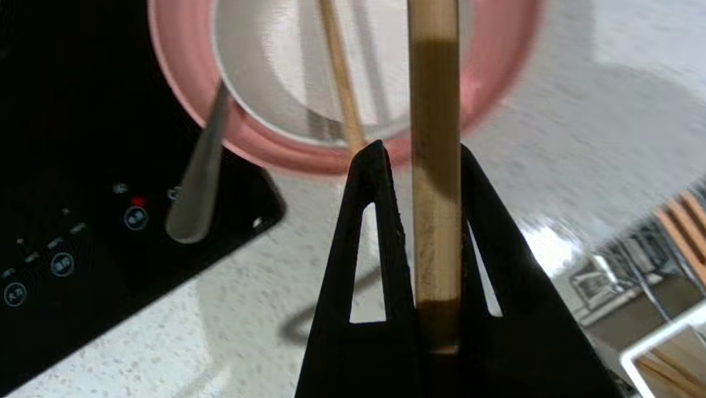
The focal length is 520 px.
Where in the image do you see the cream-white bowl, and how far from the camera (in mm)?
(282, 58), 282 mm

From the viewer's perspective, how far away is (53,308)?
11.28 inches

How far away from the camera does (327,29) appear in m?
0.27

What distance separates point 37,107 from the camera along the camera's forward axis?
0.30 metres

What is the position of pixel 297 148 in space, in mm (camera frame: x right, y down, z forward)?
(-28, -26, 264)

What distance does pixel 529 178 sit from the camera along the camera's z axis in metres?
0.26

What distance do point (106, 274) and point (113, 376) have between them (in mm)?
55

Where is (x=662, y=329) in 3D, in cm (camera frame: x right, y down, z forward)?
(31.1, 13.1, 51.1)

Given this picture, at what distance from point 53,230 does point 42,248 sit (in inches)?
0.44

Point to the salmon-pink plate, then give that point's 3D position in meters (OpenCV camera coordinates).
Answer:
(505,2), at (0.080, -0.102, 0.264)

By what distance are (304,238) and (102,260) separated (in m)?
0.11

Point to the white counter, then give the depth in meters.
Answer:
(668, 2), 0.256 meters

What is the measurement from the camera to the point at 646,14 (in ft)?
0.85

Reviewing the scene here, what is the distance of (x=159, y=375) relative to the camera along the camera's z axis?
0.28m

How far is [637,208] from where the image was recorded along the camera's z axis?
0.25 m

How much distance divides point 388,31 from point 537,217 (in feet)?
0.41

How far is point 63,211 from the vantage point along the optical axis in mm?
292

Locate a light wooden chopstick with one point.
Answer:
(432, 82)

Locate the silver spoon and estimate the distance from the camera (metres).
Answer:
(204, 155), 0.252 metres
